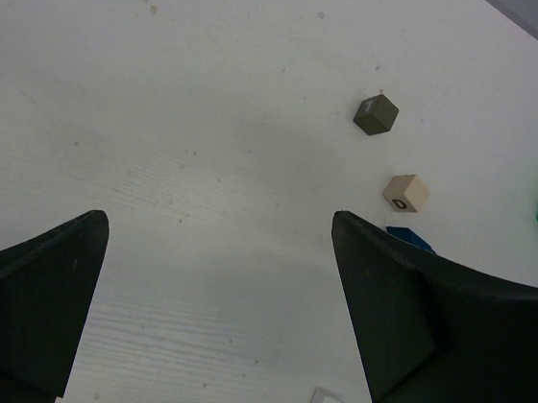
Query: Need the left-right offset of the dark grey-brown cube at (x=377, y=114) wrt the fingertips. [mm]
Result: right: 154 mm
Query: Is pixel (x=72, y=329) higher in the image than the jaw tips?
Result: no
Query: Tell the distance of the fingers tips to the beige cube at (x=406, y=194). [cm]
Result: 30.6 cm
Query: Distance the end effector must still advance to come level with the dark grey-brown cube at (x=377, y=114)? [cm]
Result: 22.1 cm
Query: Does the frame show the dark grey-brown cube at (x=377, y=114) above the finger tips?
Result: yes
